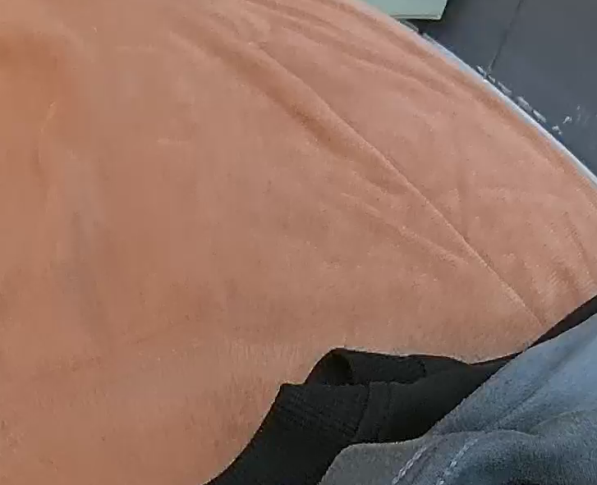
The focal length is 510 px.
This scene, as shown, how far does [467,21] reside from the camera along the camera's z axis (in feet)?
3.875

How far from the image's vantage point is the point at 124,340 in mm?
166

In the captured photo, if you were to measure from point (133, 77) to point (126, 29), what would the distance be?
0.049 meters

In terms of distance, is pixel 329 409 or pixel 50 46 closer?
pixel 329 409

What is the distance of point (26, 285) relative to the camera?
0.579ft

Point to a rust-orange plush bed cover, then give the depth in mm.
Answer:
(107, 247), 190 mm

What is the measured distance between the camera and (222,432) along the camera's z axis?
5.79 inches

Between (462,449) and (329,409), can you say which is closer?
(462,449)

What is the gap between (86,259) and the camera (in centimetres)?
18.6

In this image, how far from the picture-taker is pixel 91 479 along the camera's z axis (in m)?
0.133

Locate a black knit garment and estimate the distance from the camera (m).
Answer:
(302, 444), 0.127 m

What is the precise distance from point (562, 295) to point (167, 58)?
9.40 inches

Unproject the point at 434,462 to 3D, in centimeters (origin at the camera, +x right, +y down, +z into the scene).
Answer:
(2.6, 4.2, 8.7)

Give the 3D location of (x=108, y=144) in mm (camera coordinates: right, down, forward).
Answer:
(-89, -49, 222)

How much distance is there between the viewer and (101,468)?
136 millimetres

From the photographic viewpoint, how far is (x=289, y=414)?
0.131 metres

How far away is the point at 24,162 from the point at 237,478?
0.586 feet

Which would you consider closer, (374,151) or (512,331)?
(512,331)

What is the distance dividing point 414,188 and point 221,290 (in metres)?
0.105
